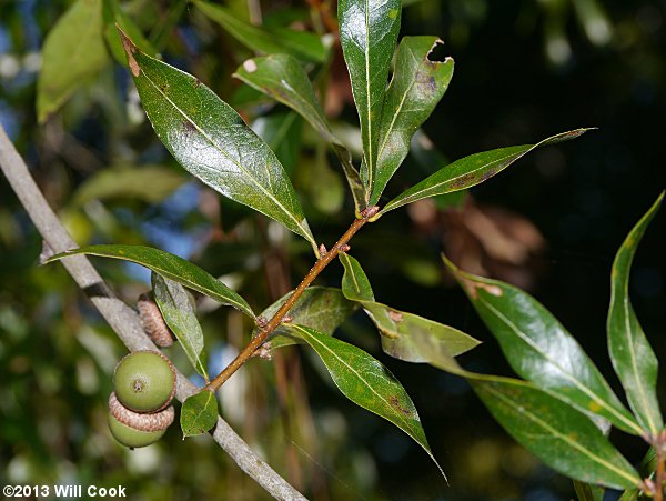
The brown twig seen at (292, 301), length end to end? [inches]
Estimated 2.0 in.

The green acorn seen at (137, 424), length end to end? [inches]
Estimated 0.5 in.

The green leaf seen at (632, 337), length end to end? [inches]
Estimated 1.9 in.

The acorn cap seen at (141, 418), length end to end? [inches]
Estimated 0.5 in.

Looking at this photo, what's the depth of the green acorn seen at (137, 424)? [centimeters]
Maybe 26.7 cm.

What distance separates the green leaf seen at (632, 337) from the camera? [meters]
Roughly 0.252 m.

